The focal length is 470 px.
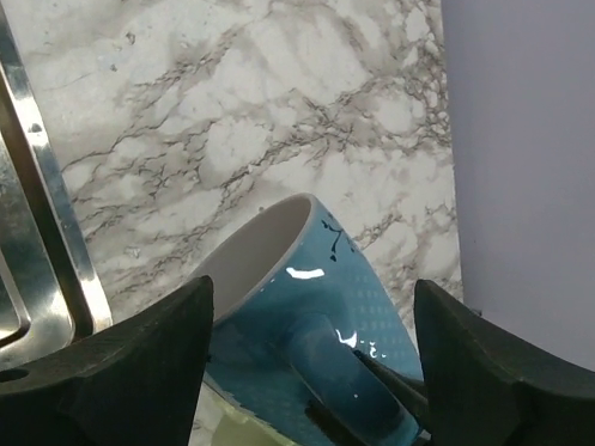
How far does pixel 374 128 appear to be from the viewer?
531 millimetres

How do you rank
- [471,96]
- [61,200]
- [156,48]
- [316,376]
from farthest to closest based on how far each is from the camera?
[471,96] > [156,48] > [61,200] > [316,376]

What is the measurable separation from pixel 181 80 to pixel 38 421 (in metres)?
0.33

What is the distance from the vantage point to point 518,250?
0.68 metres

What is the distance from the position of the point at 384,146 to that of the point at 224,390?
0.43 metres

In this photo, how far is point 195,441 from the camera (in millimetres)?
383

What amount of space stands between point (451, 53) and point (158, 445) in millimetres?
675

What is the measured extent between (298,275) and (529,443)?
0.325 feet

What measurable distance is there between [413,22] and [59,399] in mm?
606

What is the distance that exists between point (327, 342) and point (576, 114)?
0.58 metres

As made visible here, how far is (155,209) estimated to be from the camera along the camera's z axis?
346 millimetres

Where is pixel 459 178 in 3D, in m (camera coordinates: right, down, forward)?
(0.249, -0.068, 0.708)

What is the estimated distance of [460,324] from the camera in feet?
0.33

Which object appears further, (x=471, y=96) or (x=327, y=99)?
(x=471, y=96)

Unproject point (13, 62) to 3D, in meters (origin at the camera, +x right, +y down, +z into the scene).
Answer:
(-0.155, -0.088, 0.269)

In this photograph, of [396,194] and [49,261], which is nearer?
[49,261]

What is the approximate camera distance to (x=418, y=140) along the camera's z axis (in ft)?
1.98

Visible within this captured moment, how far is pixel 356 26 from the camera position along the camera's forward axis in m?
0.50

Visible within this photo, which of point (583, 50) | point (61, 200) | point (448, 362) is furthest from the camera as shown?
point (583, 50)

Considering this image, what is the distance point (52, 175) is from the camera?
0.939ft

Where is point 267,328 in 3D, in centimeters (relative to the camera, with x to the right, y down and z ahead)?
(-0.9, 3.3, 14.9)

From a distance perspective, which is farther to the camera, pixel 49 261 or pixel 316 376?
pixel 49 261

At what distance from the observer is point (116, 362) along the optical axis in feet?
0.28
